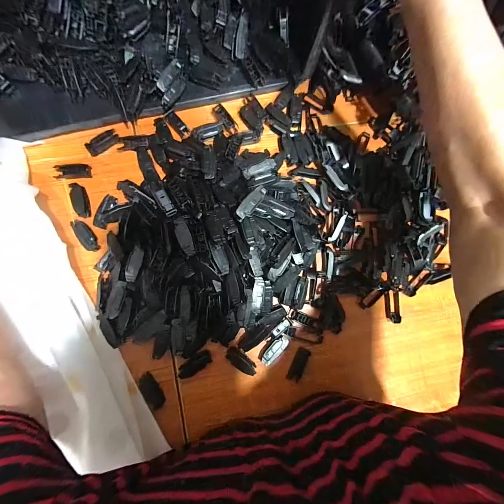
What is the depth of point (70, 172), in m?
0.350
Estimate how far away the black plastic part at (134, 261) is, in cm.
31.9
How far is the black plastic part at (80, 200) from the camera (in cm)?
35.0
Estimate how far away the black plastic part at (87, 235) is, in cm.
34.3
